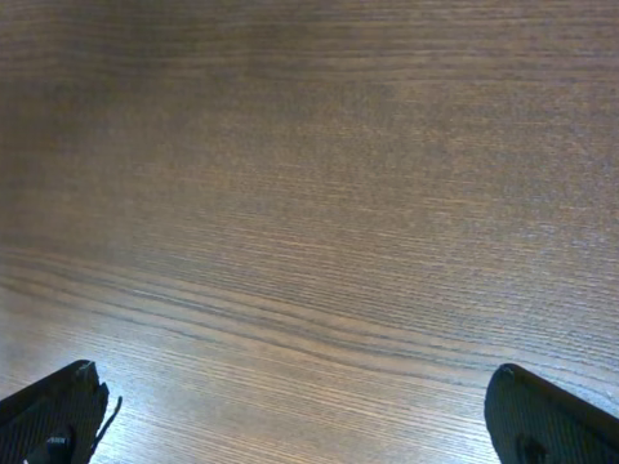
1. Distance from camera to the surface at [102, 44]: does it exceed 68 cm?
no
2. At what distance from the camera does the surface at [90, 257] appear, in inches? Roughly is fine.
Close to 12 in.
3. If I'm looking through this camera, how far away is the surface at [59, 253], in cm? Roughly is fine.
Approximately 30 cm.
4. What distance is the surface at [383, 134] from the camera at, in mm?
The camera is 244 mm from the surface at [383, 134].
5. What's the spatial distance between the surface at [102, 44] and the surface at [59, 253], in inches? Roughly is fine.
6 in
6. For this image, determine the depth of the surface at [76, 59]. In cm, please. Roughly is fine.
Depth: 29 cm.
